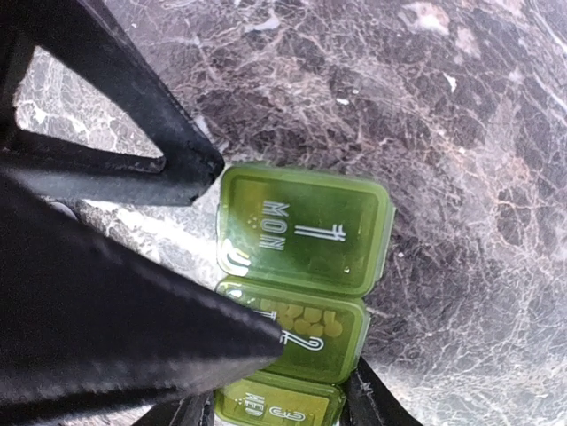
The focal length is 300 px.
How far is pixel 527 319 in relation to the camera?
82mm

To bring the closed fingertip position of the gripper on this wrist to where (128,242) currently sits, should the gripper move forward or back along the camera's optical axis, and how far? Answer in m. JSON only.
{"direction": "forward", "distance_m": 0.018}

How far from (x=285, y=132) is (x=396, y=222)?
4.4 centimetres

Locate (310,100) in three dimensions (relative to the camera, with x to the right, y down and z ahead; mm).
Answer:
(11, -34, 87)

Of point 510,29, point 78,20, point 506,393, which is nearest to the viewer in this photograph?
point 78,20

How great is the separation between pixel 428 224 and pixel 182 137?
7.5 centimetres

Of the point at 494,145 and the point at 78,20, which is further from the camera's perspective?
the point at 494,145

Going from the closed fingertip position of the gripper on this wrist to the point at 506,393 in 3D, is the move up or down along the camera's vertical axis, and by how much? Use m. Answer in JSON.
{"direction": "down", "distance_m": 0.025}

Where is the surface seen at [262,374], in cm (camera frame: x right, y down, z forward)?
(-0.4, 4.7, 7.9)

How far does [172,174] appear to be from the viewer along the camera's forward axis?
72 millimetres

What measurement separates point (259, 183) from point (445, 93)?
63 mm

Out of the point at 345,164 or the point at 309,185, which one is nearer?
the point at 309,185

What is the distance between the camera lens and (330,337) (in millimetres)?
72

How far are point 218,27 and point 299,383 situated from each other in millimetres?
114

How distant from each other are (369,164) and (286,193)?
0.107 ft

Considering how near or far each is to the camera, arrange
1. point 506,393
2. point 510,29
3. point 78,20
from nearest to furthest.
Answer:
point 78,20 → point 510,29 → point 506,393

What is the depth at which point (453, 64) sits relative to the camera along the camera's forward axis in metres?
0.075

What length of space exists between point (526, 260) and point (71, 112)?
189 mm

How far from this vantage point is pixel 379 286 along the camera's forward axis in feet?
0.304

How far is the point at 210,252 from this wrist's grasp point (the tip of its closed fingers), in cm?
4.6

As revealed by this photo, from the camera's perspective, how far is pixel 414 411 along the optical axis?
0.098 m

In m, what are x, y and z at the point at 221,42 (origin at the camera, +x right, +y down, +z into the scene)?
(-0.018, -0.057, 0.090)

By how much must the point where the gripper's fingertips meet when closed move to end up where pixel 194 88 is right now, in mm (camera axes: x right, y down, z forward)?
(-28, -94, 1)

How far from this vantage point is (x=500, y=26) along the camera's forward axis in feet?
0.223

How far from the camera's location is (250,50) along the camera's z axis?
0.088 meters

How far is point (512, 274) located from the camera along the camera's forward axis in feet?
0.267
